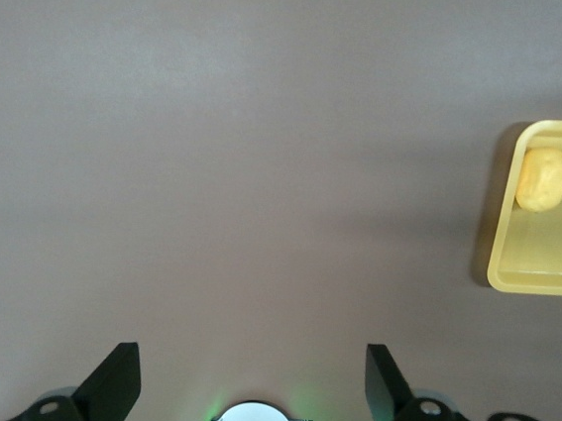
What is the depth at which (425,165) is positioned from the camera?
573 millimetres

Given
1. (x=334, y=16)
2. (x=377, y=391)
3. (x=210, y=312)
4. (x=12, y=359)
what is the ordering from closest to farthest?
(x=377, y=391) < (x=334, y=16) < (x=210, y=312) < (x=12, y=359)

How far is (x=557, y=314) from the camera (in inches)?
24.44

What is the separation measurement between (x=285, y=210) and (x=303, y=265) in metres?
0.098

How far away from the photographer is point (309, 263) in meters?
0.624

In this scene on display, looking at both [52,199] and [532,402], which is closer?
[52,199]

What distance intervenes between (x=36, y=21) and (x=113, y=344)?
0.536m

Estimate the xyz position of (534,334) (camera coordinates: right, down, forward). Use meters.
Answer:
(0.423, 0.207, 0.632)

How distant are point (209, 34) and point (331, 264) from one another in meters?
0.390

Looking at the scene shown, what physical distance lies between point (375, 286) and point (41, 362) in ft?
2.093

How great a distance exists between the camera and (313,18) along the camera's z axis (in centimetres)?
53.0

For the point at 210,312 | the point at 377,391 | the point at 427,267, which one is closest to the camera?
the point at 377,391

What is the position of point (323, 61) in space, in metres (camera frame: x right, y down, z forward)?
(0.059, -0.207, 0.543)

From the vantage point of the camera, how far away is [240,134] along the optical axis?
0.576m

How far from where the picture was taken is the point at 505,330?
2.079 feet

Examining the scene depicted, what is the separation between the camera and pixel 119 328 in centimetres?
67.9

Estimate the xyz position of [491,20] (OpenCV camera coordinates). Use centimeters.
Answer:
(27.9, -25.3, 51.8)

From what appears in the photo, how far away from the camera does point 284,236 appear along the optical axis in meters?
0.614

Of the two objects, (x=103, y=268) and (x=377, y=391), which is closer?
(x=377, y=391)

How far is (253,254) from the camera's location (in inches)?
24.62

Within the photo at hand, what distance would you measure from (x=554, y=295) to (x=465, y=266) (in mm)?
154

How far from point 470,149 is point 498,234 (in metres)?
0.135

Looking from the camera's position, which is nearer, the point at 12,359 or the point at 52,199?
the point at 52,199
